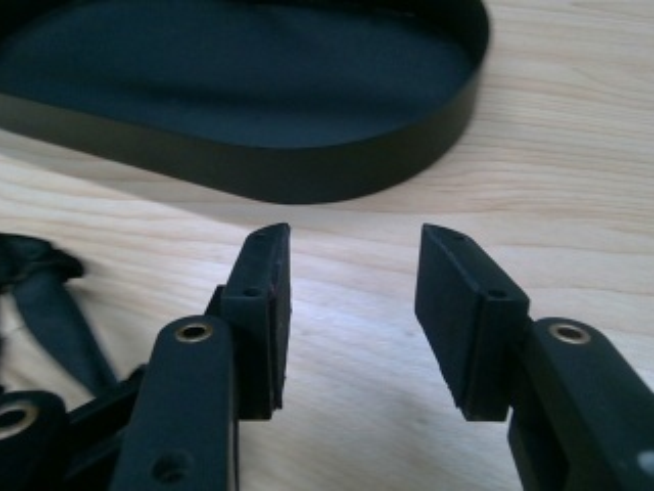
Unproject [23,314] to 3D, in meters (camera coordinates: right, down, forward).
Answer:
(-0.100, 0.023, 0.142)

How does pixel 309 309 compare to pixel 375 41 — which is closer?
pixel 309 309

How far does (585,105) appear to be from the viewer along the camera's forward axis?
19.7 centimetres

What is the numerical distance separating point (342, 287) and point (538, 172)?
9.2 centimetres

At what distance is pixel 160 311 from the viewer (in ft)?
0.505

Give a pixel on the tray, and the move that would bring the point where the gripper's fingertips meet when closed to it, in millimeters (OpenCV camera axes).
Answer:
(223, 154), offset (-45, -42, 50)

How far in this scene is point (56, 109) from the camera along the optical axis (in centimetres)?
18.5

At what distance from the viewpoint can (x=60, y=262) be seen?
0.153 m

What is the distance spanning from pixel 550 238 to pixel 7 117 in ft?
0.810

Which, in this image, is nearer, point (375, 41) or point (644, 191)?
point (644, 191)

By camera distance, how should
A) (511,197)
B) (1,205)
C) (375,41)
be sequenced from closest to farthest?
(511,197)
(1,205)
(375,41)

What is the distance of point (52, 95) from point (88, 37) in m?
0.057

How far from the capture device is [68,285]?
164 millimetres

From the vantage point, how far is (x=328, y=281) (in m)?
0.155

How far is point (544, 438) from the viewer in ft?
0.214

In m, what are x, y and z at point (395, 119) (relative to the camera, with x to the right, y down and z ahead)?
(0.030, -0.056, 0.198)

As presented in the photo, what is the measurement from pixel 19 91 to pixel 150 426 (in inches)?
10.55

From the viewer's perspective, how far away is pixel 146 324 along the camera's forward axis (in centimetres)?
15.2
